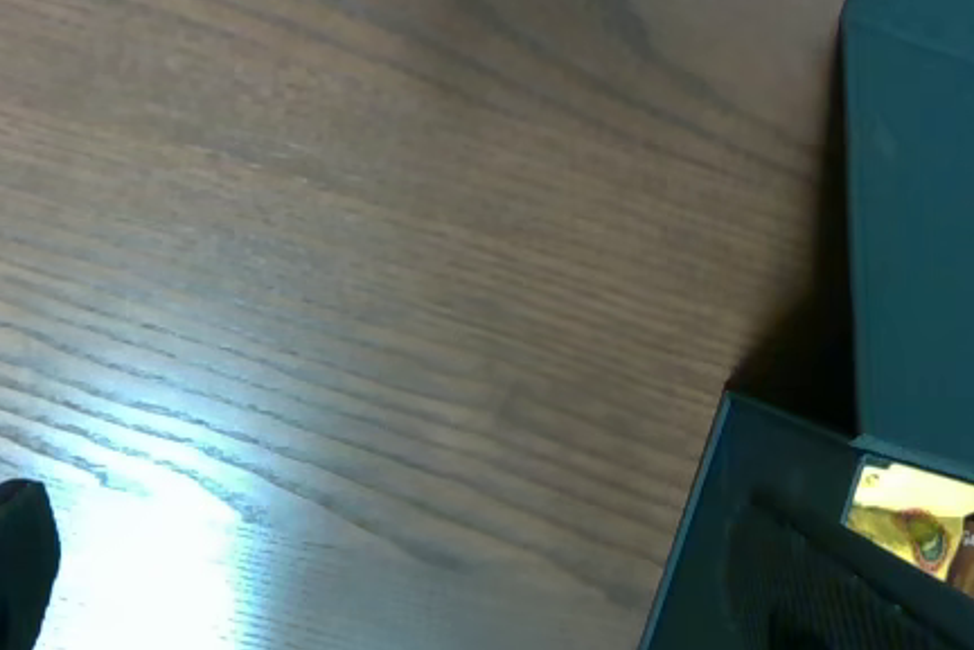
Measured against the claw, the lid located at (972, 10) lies right.
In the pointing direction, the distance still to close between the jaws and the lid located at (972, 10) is 26cm.
